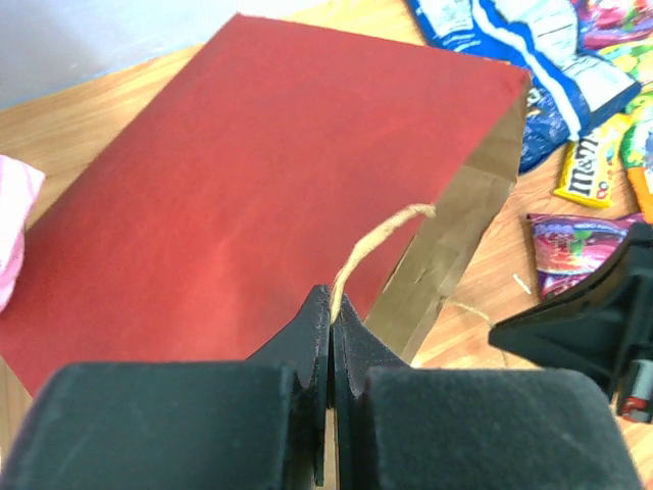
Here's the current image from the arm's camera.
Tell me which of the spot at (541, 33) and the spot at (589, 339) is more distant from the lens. It's the spot at (541, 33).
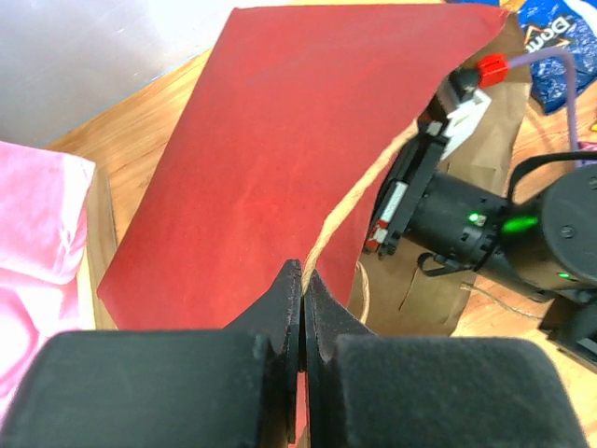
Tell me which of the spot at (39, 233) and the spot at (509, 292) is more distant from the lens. It's the spot at (509, 292).
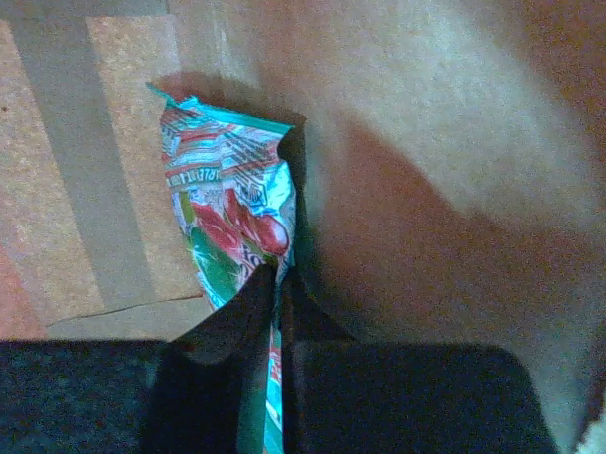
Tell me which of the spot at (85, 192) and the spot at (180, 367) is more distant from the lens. It's the spot at (85, 192).
